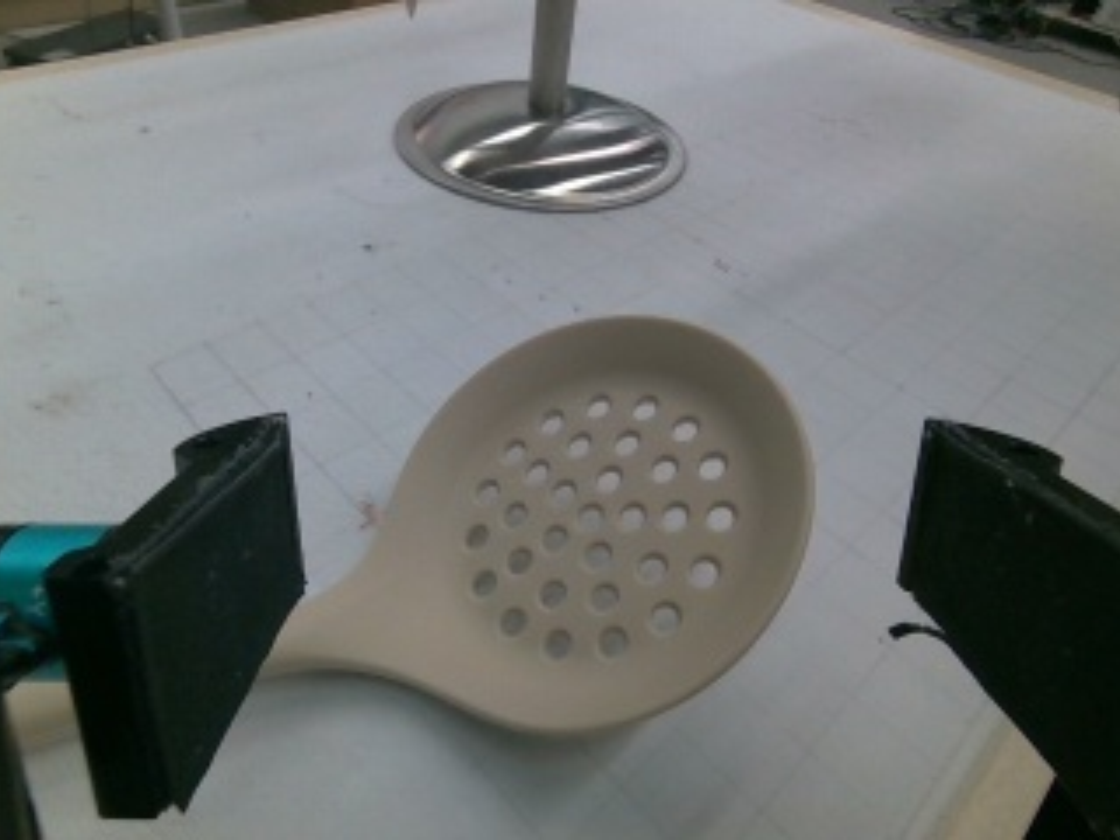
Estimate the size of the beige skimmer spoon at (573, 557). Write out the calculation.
Real size ≈ 10.2 cm
Edges: (465, 707), (729, 345)
Apparent size = sqrt((729 - 465)^2 + (707 - 345)^2) = 448 px
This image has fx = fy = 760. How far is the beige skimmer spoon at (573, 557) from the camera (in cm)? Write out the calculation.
Distance from the camera = focal length * real size / apparent size = 760 * 10.2 / 448 = 17.3 cm
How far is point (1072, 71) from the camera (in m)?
2.540
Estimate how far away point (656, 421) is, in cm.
18.9
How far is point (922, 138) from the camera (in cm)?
43.8
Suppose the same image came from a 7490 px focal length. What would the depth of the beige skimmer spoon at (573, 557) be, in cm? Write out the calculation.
Distance from the camera = focal length * real size / apparent size = 7490 * 10.2 / 448 = 170.5 cm
